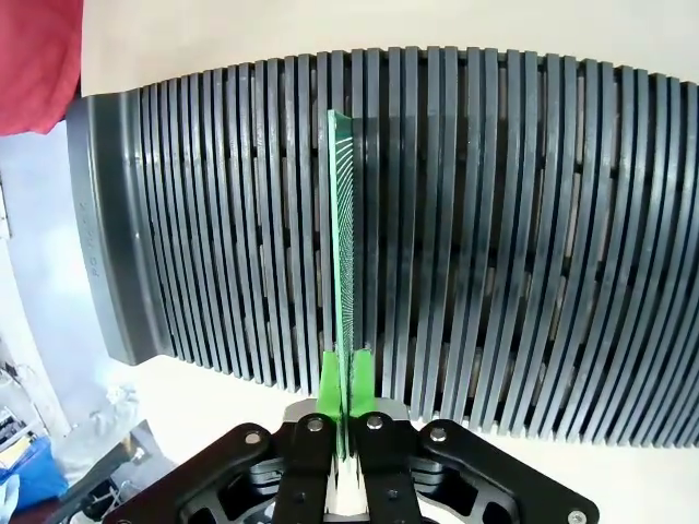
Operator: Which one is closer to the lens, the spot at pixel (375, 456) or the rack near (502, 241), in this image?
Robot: The spot at pixel (375, 456).
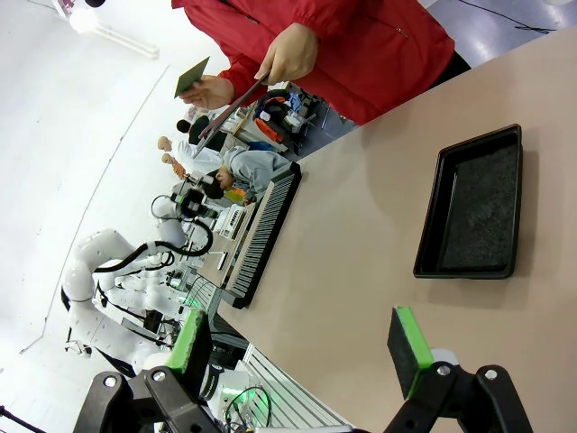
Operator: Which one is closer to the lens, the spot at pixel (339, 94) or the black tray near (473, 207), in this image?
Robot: The black tray near (473, 207).
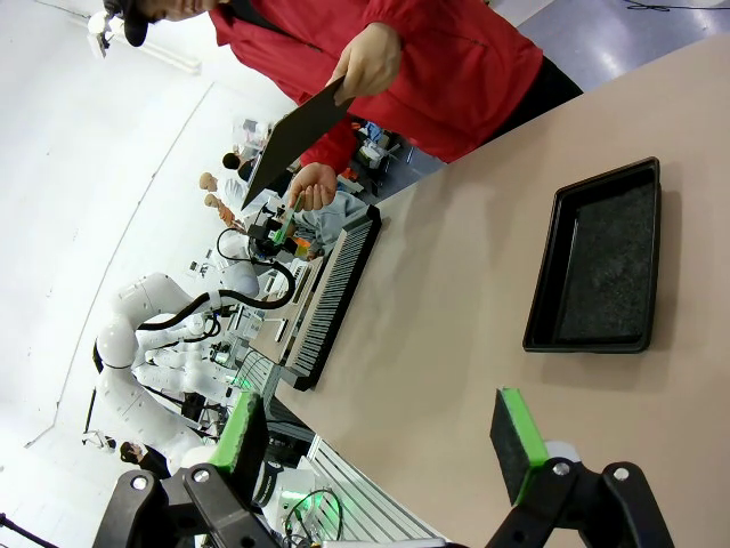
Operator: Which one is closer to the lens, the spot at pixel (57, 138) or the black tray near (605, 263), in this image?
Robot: The black tray near (605, 263).
